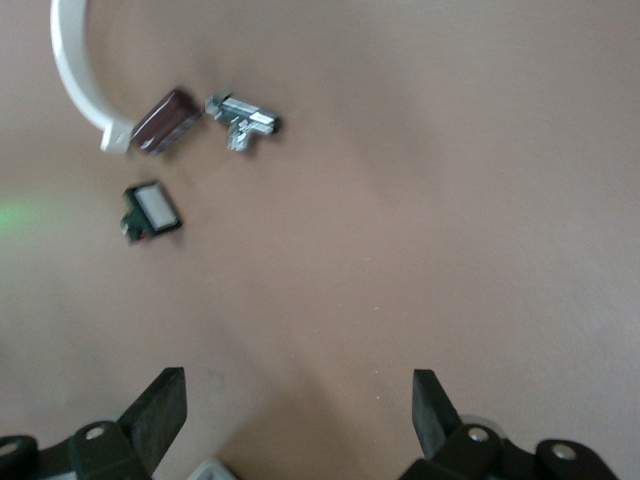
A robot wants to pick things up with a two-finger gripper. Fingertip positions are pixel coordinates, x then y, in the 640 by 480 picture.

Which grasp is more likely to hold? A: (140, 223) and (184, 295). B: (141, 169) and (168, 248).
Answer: B

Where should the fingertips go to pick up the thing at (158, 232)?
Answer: [[133, 173], [176, 248]]

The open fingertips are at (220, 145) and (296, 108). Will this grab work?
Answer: Yes

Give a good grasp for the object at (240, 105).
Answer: [[247, 163], [249, 84]]

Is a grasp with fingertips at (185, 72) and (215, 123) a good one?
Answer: No

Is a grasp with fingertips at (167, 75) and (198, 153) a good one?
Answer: Yes

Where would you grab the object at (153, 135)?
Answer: [[156, 95], [189, 153]]

